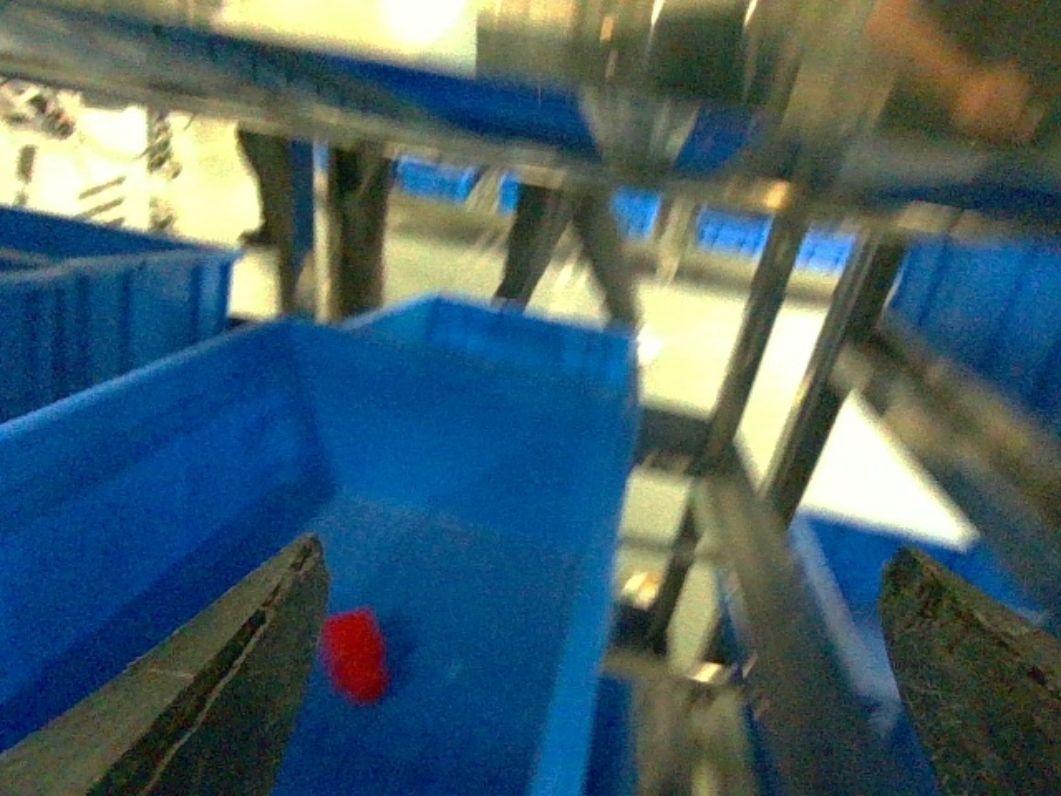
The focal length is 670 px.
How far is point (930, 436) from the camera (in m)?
0.611
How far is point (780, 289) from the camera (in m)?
0.877
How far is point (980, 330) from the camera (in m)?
0.737
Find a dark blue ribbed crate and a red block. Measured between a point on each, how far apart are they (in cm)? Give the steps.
Dark blue ribbed crate: pixel (168, 481), depth ≈ 46.9 cm
Red block: pixel (352, 652), depth ≈ 42.7 cm
Difference in the image plane ≈ 17.8 cm
Depth difference = 46.9 − 42.7 = 4.2 cm
Straight-line distance = √(difference in the image plane² + depth difference²) = √(17.8² + 4.2²) = 18.3 cm
